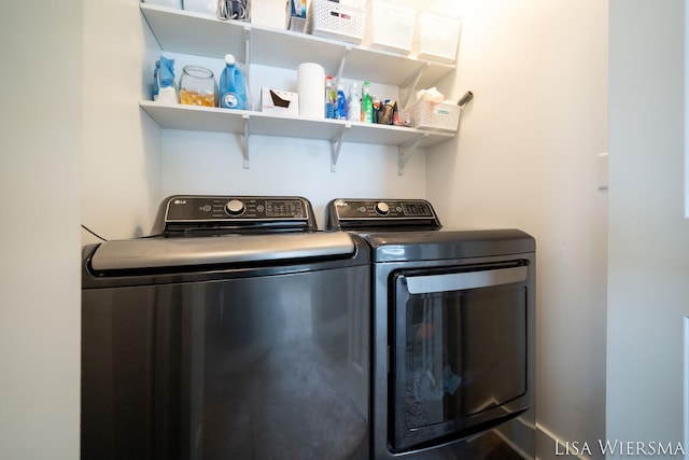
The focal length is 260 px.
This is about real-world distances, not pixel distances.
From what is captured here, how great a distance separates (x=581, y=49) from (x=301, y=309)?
1.29 m

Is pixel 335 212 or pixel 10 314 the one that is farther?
pixel 335 212

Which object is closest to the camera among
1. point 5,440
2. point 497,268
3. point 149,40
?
point 5,440

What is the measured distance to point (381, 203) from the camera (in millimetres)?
1321

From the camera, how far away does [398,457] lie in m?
0.80

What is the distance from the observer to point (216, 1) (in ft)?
3.64

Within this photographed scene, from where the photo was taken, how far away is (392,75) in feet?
5.17

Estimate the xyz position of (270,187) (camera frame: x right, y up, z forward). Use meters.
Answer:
(-0.41, 0.24, 1.48)

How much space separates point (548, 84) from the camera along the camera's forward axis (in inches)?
40.9

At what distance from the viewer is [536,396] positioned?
1.09 m

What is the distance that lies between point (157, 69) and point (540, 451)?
221 cm

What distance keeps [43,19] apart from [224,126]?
3.24ft

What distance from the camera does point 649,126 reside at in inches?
20.4

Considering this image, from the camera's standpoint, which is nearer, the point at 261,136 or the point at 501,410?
the point at 501,410

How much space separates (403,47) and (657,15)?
3.35 ft

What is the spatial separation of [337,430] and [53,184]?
0.82m

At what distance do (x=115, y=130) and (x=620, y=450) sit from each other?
5.09ft

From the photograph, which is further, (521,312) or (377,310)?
(521,312)

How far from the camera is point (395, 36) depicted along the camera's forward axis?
1.31 metres

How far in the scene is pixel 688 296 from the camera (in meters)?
0.47

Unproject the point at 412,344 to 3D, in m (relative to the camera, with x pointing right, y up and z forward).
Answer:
(0.21, -0.35, 0.81)

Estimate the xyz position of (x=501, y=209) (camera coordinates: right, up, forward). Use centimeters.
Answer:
(74, 10, 124)

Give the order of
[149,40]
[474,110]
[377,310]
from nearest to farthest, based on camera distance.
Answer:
[377,310]
[149,40]
[474,110]
